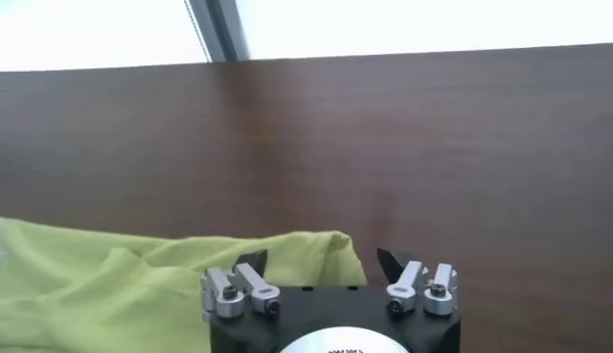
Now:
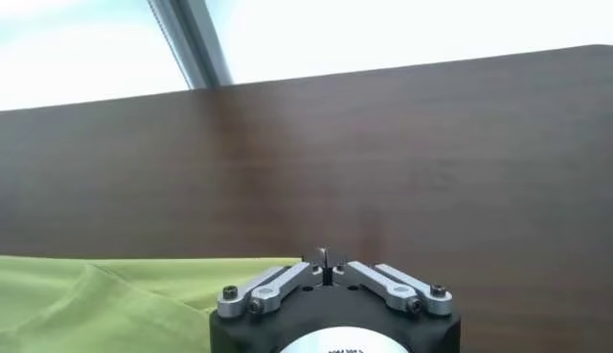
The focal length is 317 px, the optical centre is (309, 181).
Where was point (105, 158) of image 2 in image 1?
[122, 126]
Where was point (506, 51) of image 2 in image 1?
[528, 41]
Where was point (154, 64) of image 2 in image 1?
[170, 34]
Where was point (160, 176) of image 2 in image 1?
[176, 147]
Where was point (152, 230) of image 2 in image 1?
[169, 198]
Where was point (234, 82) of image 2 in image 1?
[251, 57]
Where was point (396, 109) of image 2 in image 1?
[412, 95]
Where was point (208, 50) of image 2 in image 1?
[225, 23]
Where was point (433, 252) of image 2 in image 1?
[441, 236]
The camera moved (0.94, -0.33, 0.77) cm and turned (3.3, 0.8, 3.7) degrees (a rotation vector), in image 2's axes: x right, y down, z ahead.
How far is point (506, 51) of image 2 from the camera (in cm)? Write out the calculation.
Same point in image 1: (528, 41)
Lens distortion: small
Without the rotation = (528, 41) rotated by (-3.3, -0.8, -3.7) degrees = (508, 50)
Parallax in x = 508 − 506 = 2 px, too small to triangulate
Depth by eye ≈ 56.5 cm
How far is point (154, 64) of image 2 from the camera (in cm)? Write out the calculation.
Same point in image 1: (170, 34)
Lens distortion: small
Without the rotation = (170, 34) rotated by (-3.3, -0.8, -3.7) degrees = (160, 64)
Parallax in x = 160 − 154 = 6 px, too small to triangulate
Depth by eye ≈ 69.7 cm
